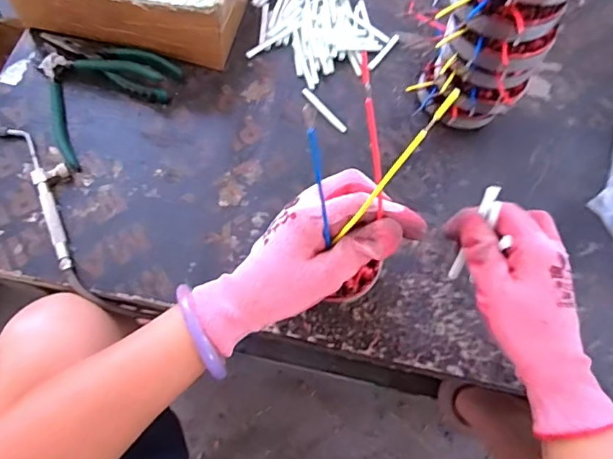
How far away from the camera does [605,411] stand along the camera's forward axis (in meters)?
0.317

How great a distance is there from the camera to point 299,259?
1.022ft

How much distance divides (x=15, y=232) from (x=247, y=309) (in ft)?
0.848

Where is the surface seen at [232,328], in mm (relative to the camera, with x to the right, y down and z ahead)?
(-50, 64, 323)

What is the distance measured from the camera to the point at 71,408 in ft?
1.007

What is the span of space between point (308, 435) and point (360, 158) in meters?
0.629

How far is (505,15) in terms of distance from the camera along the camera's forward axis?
374mm

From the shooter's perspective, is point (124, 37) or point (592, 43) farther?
point (592, 43)

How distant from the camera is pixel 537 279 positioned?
0.334 m

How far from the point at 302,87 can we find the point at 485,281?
11.16 inches

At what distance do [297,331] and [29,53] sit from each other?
412mm

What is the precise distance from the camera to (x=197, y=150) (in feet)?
1.573

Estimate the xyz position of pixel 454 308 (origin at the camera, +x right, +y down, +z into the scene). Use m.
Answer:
(0.131, 0.069, 0.450)

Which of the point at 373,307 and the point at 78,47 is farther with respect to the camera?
the point at 78,47

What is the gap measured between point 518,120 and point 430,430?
639 millimetres

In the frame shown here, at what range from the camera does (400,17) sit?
0.562m

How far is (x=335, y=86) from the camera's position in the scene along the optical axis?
0.521m

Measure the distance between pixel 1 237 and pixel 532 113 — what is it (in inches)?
21.75

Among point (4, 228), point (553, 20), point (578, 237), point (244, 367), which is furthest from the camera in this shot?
point (244, 367)

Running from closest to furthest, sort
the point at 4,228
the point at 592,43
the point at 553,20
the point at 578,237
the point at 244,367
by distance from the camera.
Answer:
the point at 553,20 → the point at 4,228 → the point at 578,237 → the point at 592,43 → the point at 244,367

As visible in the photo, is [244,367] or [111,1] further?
[244,367]

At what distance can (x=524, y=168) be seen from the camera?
0.506 m

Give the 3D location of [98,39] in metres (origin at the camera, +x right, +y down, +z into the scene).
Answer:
(-0.233, -0.213, 0.505)
